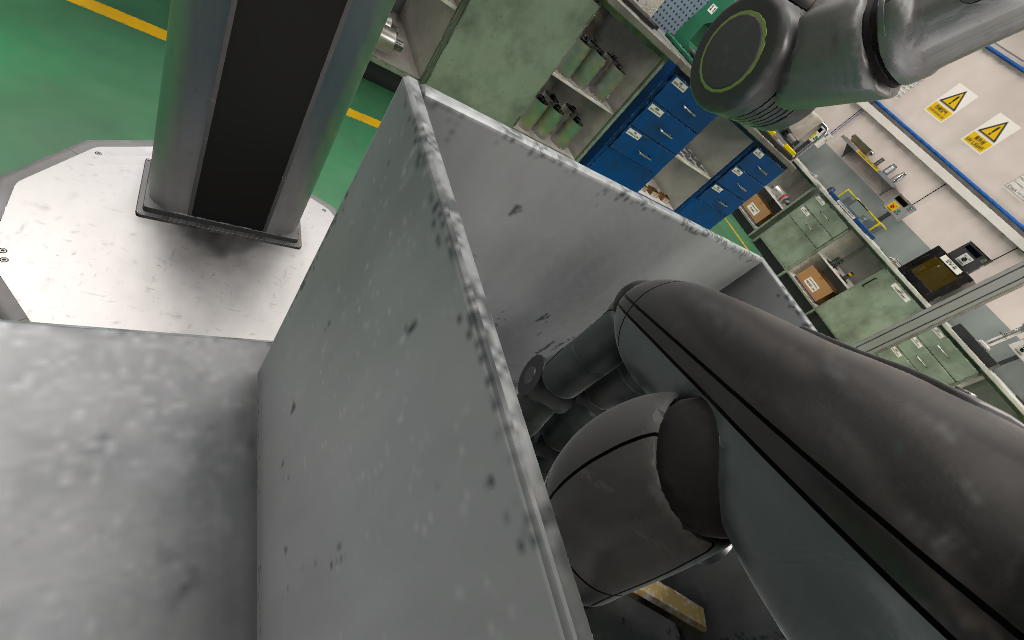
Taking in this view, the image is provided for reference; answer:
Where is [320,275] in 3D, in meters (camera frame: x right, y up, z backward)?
(-0.056, 0.013, -0.130)

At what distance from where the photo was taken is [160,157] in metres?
0.679

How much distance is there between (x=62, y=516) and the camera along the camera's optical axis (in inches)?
5.01

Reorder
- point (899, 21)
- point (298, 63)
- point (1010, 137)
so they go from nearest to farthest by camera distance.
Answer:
point (899, 21) < point (298, 63) < point (1010, 137)

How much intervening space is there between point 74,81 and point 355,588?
1.594m

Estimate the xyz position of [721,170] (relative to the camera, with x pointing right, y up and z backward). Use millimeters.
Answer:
(1484, 1059, -3124)

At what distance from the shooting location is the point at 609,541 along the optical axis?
0.089 m

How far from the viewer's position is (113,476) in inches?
5.45

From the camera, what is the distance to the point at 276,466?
14.2 centimetres

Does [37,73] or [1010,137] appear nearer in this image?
[37,73]

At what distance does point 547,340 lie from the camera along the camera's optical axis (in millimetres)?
227

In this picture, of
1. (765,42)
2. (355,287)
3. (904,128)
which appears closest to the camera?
(355,287)

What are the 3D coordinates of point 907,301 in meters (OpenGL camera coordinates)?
(3.618, 0.169, -4.036)

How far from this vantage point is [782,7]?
1.250 ft

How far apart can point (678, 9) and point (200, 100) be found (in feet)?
10.050

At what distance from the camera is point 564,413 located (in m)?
0.195

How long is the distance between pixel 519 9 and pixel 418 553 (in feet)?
7.249

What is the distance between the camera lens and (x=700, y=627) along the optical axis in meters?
0.203

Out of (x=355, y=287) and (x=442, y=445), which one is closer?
(x=442, y=445)

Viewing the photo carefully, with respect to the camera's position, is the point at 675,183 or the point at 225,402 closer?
the point at 225,402

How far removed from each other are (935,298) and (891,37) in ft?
16.489

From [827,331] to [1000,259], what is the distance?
1.524m

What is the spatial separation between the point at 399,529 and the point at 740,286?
0.697ft
